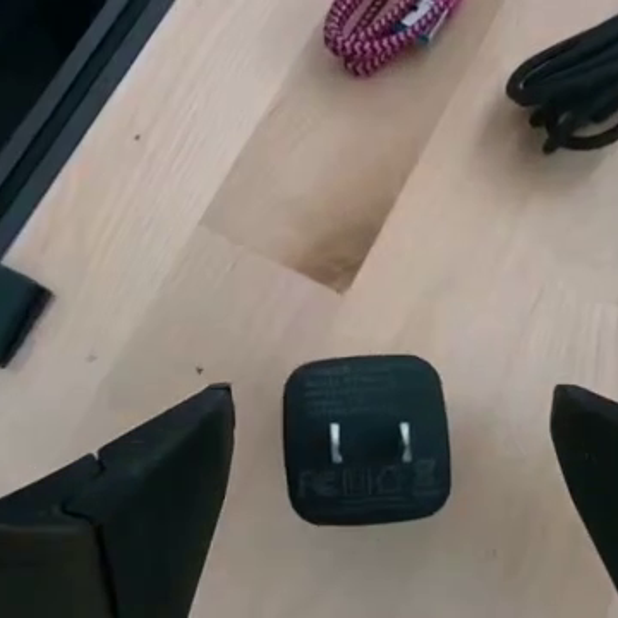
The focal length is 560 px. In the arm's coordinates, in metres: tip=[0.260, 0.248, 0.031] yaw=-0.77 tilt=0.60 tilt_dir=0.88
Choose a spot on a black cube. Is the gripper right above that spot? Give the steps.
Black cube: at (368, 438)
Where the gripper would land: (392, 407)
Gap right in the picture ≈ -0.005 m
Gap up in the picture ≈ -0.006 m
Picture right, in the arm's axes = (cos(yaw), sin(yaw)) = (cos(-0.77), sin(-0.77)) = (0.718, -0.696)
Picture up, in the arm's axes = (-sin(yaw), cos(yaw)) = (0.696, 0.718)
Move = gap right × picture right + gap up × picture up = -0.005 × (0.718, -0.696) + (-0.006) × (0.696, 0.718) = (-0.008, -0.001) m
New position = tip + move = (0.260, 0.248) + (-0.008, -0.001) = (0.252, 0.247) m
Length of the move = √((-0.008)² + (-0.001)²) = 0.008 m
Lined up (within 0.02 m)? 0.008 < 0.02, so yes
